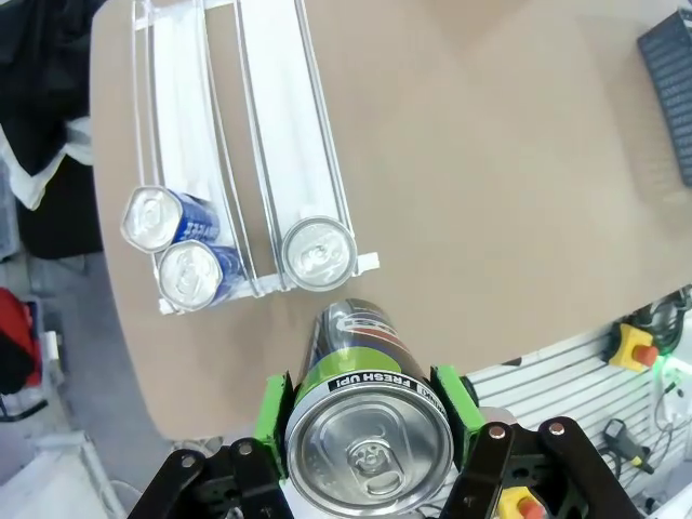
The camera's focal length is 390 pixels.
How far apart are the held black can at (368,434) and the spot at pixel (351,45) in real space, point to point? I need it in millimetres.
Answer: Somewhere around 442 mm.
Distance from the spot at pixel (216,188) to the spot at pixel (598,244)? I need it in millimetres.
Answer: Best guess: 492 mm.
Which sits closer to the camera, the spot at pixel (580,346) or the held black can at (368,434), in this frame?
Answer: The closer one is the held black can at (368,434).
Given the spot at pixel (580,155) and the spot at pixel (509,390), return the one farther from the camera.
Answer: I think the spot at pixel (509,390).
